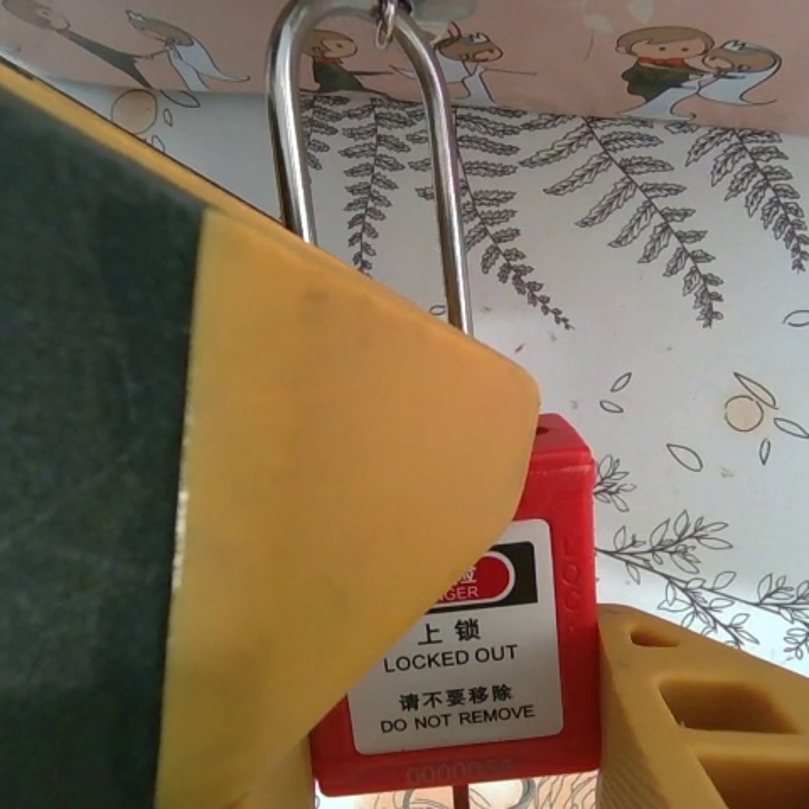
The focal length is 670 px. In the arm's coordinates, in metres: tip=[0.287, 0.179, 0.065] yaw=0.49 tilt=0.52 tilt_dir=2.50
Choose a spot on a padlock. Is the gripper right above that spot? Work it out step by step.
Padlock: pixel (457, 675)
Going straight down, the gripper lands at: (454, 645)
Gap right in the picture ≈ 0.004 m
Gap up in the picture ≈ 0.003 m
Picture right, in the arm's axes = (cos(yaw), sin(yaw)) = (cos(0.49), sin(0.49)) = (0.882, 0.471)
Picture up, in the arm's axes = (-sin(yaw), cos(yaw)) = (-0.471, 0.882)
Move = gap right · picture right + gap up · picture up = 0.004 · (0.882, 0.471) + 0.003 · (-0.471, 0.882) = (0.002, 0.005) m
Goal = tip + move = (0.287, 0.179) + (0.002, 0.005) = (0.289, 0.184) m
Distance to move = √(0.002² + 0.005²) = 0.005 m
Lined up (within 0.02 m)? 0.005 < 0.02, so yes
